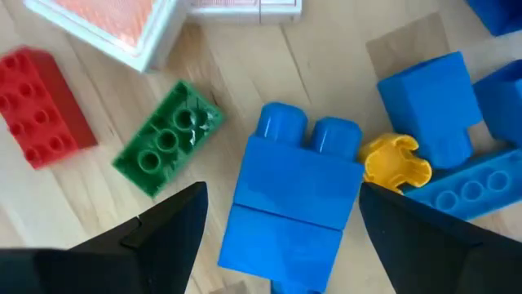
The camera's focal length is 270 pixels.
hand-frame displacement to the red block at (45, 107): Left 13.6cm; up 2.7cm; forward 5.3cm
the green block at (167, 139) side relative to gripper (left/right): Left
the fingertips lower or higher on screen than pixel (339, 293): Higher
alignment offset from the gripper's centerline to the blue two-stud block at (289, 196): Right 0.4cm; down 1.5cm
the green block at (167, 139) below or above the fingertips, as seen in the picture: Above
